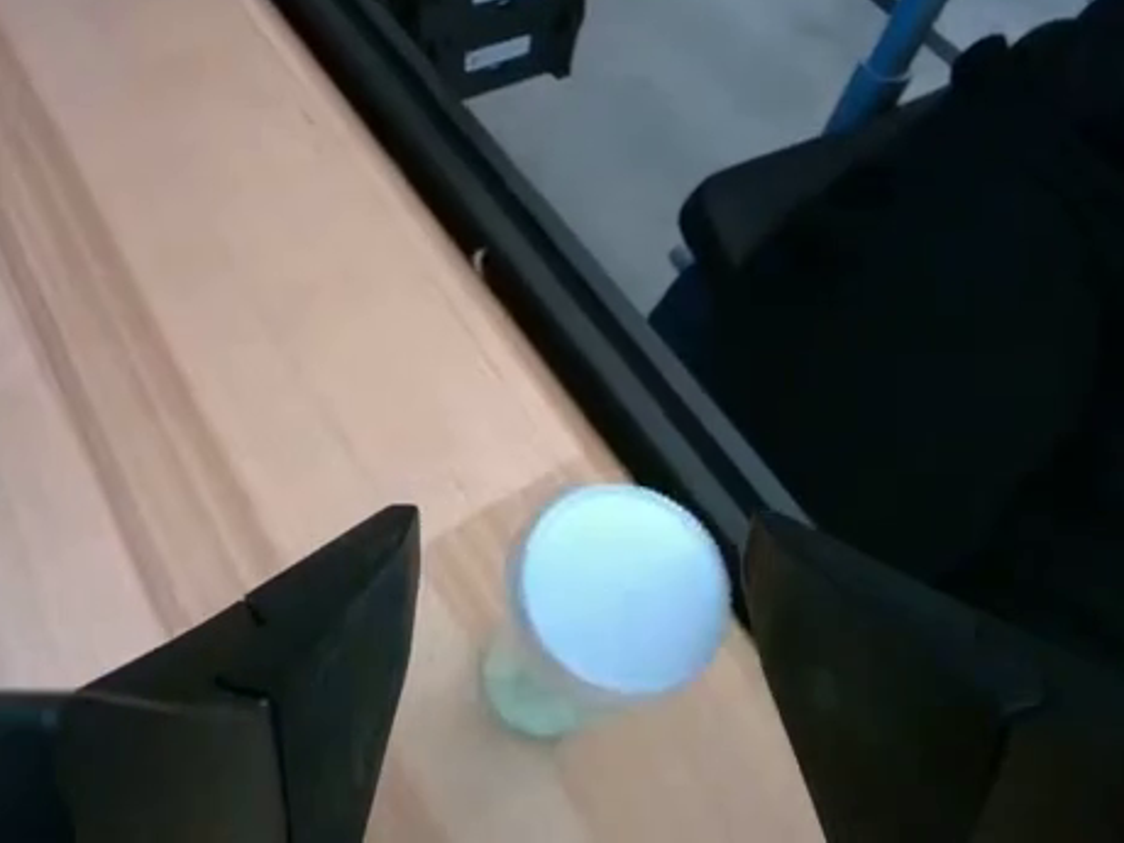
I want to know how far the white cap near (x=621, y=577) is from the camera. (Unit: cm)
I'd say 9.7 cm.
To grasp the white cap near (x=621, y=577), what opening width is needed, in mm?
Best guess: 26 mm.
